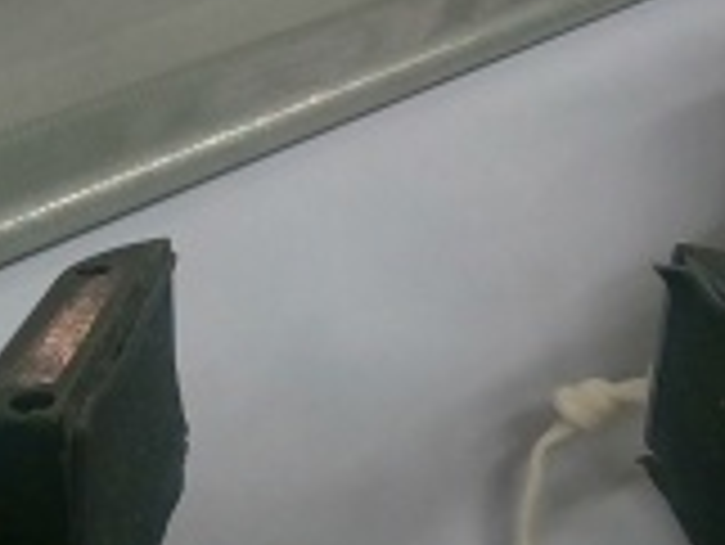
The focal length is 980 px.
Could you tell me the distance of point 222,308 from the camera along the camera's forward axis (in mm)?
179

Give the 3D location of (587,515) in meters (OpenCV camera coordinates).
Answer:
(0.037, 0.040, 0.160)

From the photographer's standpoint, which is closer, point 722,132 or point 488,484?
point 488,484

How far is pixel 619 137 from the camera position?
0.720 ft

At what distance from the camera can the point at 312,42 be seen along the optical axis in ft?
0.726

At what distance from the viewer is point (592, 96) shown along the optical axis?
0.227 meters

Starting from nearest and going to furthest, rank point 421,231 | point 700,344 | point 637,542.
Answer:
point 700,344, point 637,542, point 421,231

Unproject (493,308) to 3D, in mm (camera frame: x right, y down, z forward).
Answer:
(24, 7, 185)

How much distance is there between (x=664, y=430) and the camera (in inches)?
3.93

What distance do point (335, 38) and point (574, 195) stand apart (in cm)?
6.5

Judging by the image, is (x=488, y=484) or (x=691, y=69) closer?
(x=488, y=484)

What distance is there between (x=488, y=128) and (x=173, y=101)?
0.224ft

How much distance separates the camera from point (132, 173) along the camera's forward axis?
0.189 metres

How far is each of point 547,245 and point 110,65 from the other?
0.330 ft

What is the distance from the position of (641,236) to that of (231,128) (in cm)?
8.6

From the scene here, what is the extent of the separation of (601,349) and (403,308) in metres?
0.037

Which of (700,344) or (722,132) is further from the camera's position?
(722,132)

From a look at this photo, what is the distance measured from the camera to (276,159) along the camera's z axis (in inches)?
8.04

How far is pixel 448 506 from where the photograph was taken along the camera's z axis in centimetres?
15.9

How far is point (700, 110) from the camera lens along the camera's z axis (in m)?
0.228

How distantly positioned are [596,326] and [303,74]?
0.083 metres

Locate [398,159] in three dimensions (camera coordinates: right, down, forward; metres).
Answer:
(0.007, -0.024, 0.208)

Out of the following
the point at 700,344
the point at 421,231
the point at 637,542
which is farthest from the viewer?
the point at 421,231
